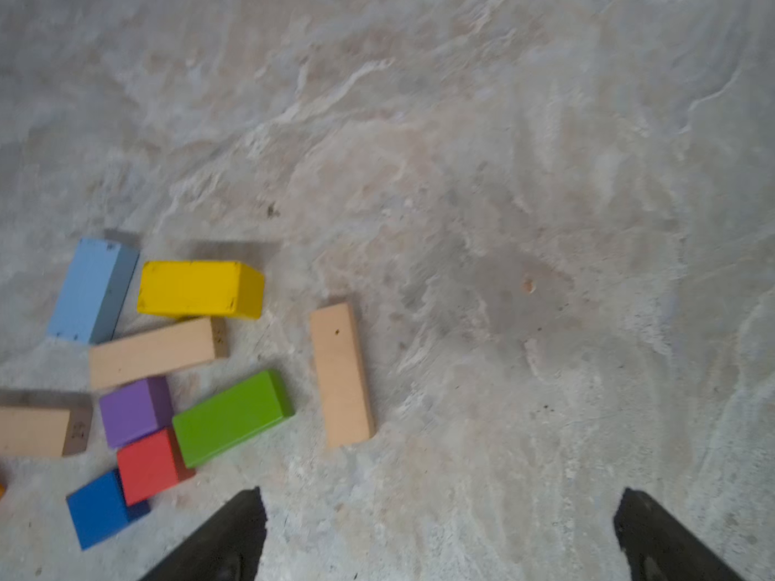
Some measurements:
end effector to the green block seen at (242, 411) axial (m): 0.10
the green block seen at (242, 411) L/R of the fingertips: left
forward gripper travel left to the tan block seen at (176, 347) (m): 0.13
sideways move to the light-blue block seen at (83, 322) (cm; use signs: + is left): +21
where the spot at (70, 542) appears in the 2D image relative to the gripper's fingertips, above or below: below
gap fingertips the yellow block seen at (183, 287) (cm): 20
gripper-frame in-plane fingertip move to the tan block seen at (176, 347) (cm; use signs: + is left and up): (+15, -4)
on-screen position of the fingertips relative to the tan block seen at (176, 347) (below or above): below
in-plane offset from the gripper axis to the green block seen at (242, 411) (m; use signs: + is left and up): (+0.11, -0.06)
